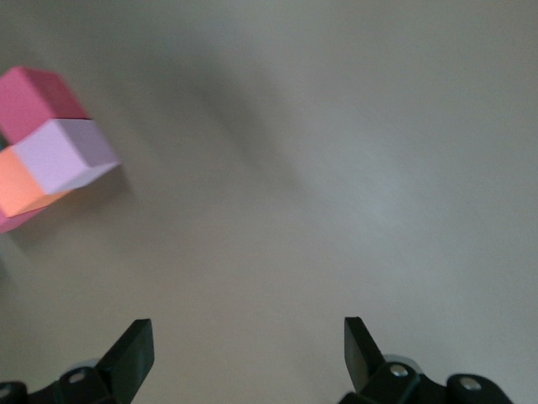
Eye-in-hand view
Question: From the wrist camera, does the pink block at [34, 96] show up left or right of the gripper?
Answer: Going by the photo, left.

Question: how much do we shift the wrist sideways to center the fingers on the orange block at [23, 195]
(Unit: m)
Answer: Estimate: 0.259 m left.

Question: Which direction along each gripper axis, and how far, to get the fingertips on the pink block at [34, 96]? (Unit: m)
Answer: Move 0.228 m left, 0.148 m up and 0.185 m forward.

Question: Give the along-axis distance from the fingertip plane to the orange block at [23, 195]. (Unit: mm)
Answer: Around 198 mm forward.

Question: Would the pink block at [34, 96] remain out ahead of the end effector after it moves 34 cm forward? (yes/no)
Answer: No

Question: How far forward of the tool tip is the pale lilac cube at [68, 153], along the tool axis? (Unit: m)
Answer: 0.186 m more.

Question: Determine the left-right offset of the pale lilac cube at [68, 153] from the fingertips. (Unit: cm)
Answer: Approximately 19.8 cm left.

